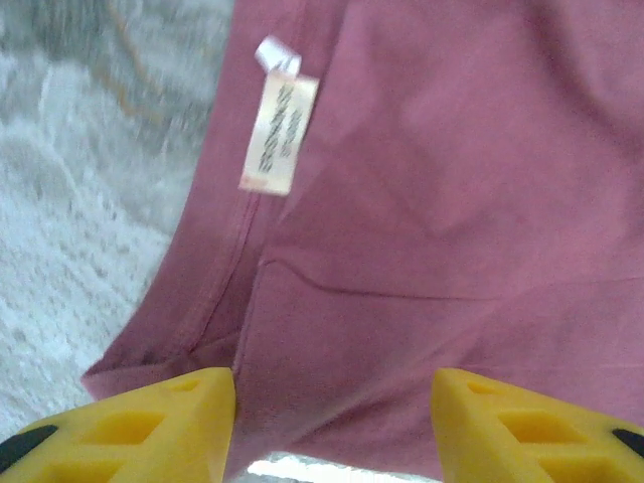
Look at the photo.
In this image, the depth of pixel (73, 187) is roughly 12.8 centimetres.
The camera sees pixel (551, 394) at a depth of 14.1 centimetres.
The range from the camera to pixel (292, 267) is 12.9 centimetres.
Along the camera's viewing axis, pixel (490, 43) is 13.9 centimetres out.
